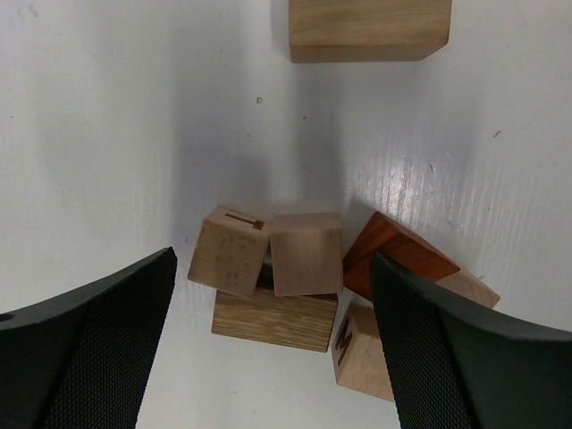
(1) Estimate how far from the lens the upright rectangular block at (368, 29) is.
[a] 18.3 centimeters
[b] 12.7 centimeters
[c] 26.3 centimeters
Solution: [b] 12.7 centimeters
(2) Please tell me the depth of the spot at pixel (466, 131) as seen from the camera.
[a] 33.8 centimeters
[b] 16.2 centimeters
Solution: [b] 16.2 centimeters
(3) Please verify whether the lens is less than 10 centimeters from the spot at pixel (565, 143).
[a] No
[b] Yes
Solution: [a] No
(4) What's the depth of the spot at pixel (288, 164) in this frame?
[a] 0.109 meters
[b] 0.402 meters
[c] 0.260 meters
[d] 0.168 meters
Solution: [d] 0.168 meters
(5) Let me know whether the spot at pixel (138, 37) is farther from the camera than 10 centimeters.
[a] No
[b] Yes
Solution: [b] Yes
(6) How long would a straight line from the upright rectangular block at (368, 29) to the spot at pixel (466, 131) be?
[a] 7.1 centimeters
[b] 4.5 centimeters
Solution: [a] 7.1 centimeters
